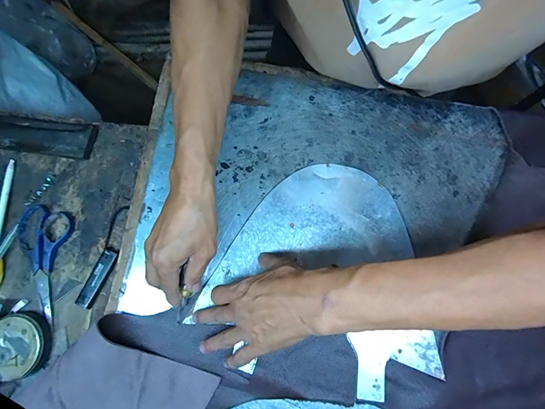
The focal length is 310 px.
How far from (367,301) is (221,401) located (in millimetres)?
239

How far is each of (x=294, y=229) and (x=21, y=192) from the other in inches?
15.54

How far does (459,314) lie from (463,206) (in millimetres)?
252

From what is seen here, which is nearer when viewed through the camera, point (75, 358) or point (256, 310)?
point (256, 310)

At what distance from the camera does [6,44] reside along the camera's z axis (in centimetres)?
88.3

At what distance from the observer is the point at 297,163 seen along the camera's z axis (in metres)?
0.432

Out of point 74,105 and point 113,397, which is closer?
point 113,397

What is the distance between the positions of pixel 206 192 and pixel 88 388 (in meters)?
0.261

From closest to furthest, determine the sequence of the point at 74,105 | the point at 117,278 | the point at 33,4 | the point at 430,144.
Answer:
the point at 117,278
the point at 430,144
the point at 74,105
the point at 33,4

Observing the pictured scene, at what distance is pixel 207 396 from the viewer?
362 mm

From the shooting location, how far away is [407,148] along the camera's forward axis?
1.445 feet

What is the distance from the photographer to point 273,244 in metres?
0.405

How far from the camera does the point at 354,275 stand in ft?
0.835

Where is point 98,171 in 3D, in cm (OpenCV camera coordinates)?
(-25.5, -4.8, 45.4)

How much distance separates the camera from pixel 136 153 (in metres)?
0.460

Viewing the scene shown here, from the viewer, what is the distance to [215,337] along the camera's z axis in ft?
1.122

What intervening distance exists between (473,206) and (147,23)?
1633 millimetres

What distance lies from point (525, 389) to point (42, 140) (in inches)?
28.49

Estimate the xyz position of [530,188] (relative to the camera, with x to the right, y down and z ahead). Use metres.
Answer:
(0.334, -0.021, 0.405)

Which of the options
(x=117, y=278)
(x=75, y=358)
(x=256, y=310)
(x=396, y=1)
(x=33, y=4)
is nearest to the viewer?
(x=396, y=1)

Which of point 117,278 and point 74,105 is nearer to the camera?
point 117,278

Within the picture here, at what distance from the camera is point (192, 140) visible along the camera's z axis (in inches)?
12.30

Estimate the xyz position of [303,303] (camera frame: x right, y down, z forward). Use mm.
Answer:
(27, 85, 264)
